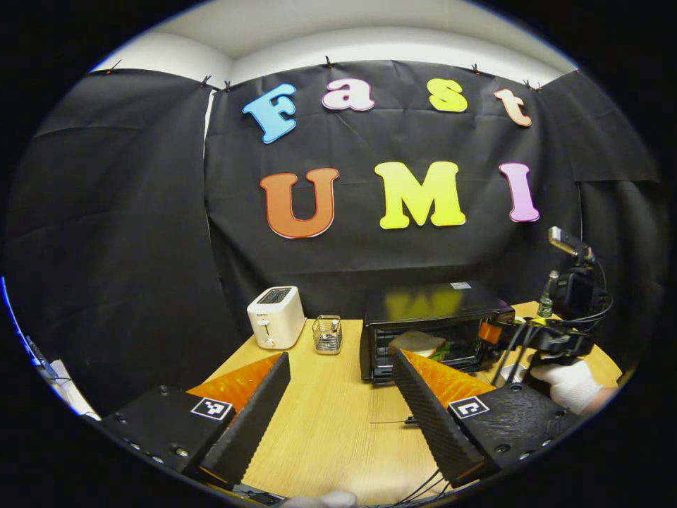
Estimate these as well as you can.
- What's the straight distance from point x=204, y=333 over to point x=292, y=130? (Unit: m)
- about 1.031 m
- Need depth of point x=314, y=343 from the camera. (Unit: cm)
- about 61.9 cm
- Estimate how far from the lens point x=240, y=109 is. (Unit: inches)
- about 31.4 in
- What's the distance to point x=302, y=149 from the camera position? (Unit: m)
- about 0.838 m
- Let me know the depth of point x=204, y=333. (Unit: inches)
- about 29.6 in
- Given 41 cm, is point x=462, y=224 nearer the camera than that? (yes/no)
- no
